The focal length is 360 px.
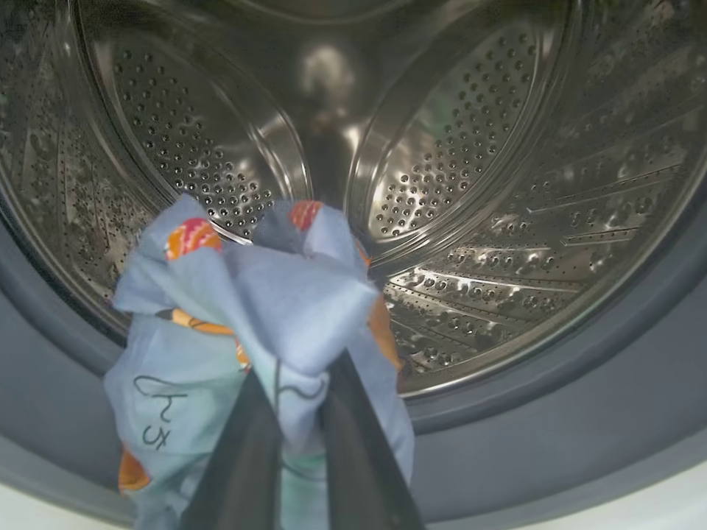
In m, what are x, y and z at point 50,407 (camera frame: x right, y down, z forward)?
(-0.125, 0.060, 0.135)

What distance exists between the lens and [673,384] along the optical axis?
15.2 cm

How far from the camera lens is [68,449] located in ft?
0.439

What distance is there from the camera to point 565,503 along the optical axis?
16.3cm

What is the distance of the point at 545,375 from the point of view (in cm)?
19.7

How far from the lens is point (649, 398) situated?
0.157 m

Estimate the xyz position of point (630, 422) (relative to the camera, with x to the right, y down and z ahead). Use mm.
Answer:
(114, 65, 159)

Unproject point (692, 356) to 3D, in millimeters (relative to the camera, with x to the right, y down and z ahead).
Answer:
(131, 35, 149)

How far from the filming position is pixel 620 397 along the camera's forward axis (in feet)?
0.547

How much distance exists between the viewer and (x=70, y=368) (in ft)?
0.500

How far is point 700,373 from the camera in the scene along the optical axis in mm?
144

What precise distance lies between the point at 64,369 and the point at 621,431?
0.799ft

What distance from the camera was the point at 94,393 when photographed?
156 mm

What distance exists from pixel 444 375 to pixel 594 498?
89 mm
